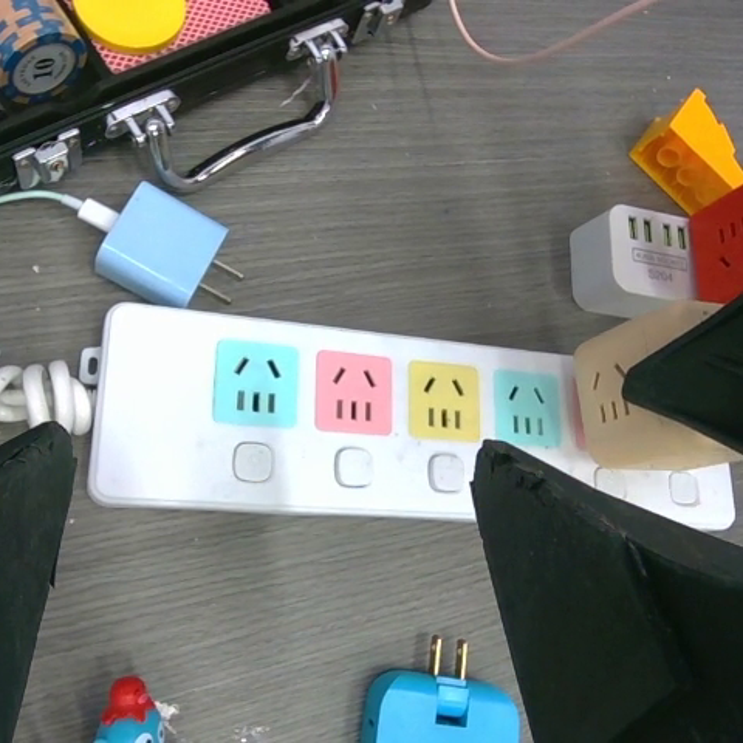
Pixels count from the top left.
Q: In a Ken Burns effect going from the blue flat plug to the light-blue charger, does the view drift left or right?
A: Left.
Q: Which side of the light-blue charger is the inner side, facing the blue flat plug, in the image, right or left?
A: Right.
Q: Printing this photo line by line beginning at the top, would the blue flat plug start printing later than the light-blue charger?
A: Yes.
